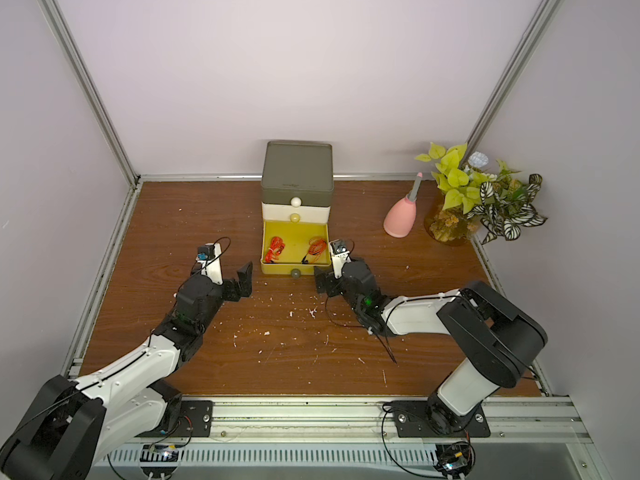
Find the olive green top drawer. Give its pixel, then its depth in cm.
(296, 195), 93.6 cm
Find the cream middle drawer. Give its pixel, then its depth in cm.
(269, 211), 99.0 cm
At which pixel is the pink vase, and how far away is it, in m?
(400, 220), 1.024 m
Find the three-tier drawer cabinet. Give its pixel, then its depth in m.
(297, 177), 0.946 m
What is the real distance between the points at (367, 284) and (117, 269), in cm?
73.2
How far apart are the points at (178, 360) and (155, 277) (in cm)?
42.2
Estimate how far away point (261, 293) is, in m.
0.952
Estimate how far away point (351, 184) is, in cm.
122.8
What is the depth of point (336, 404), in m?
0.780
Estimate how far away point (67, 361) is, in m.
0.888
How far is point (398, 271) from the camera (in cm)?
99.6
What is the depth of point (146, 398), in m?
0.619
